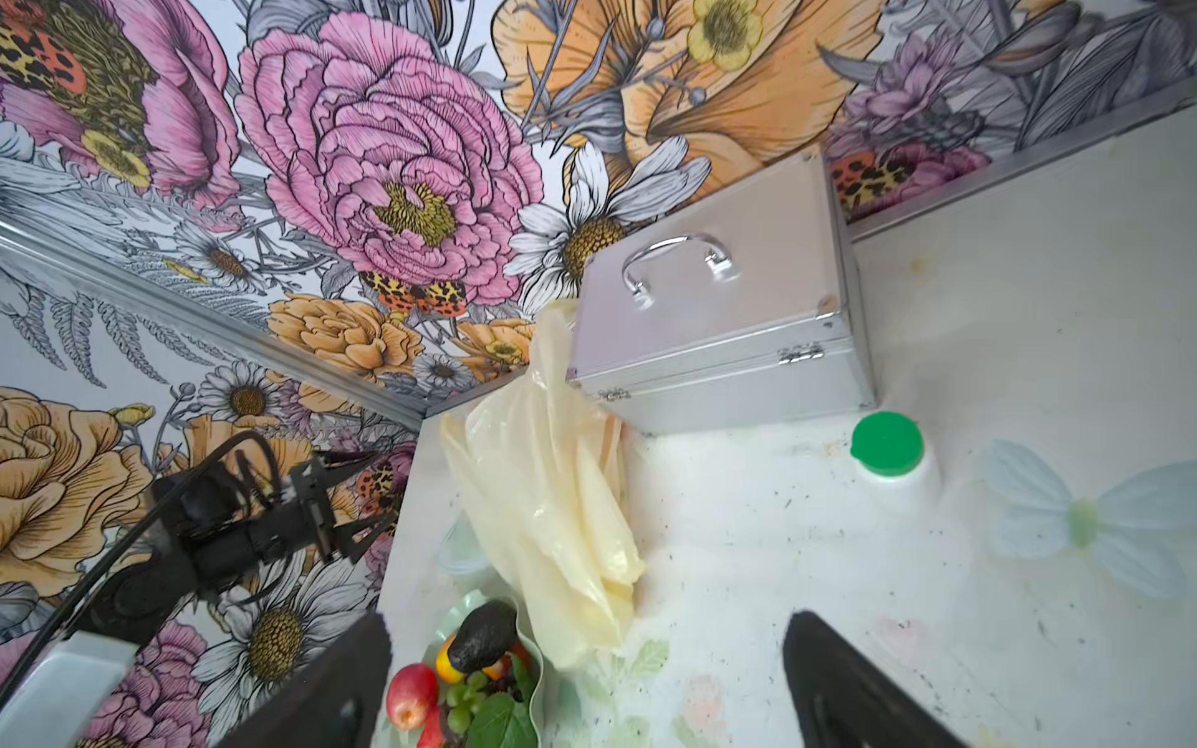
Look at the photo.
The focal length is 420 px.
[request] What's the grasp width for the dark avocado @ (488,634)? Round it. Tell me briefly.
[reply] About 0.06 m, judging by the image.
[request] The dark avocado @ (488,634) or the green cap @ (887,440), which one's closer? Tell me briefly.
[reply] The green cap is closer.
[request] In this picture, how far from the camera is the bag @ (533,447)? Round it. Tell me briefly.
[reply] Its depth is about 0.49 m.
